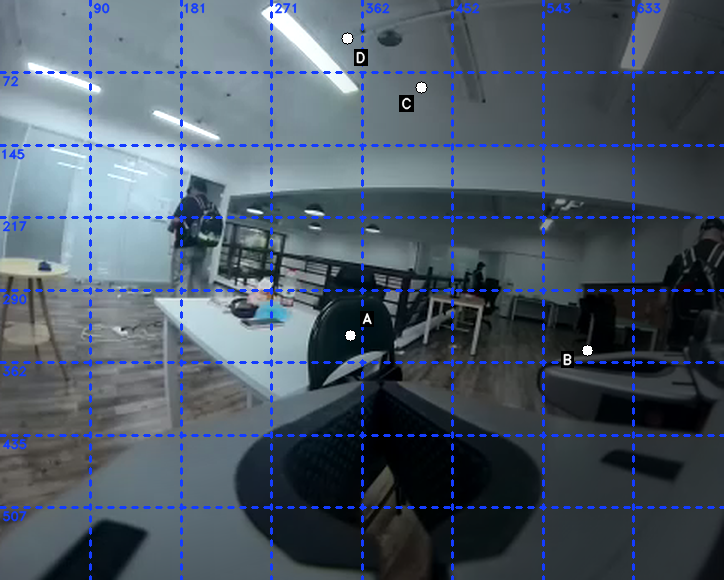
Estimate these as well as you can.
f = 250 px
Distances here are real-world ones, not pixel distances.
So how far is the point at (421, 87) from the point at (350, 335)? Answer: My estimate is 3.67 m.
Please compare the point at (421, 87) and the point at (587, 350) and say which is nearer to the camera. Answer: That's the point at (421, 87).
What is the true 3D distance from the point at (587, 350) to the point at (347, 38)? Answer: Around 6.52 m.
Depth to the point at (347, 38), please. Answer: 2.17 m.
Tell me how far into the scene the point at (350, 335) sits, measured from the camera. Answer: Maybe 0.75 m.
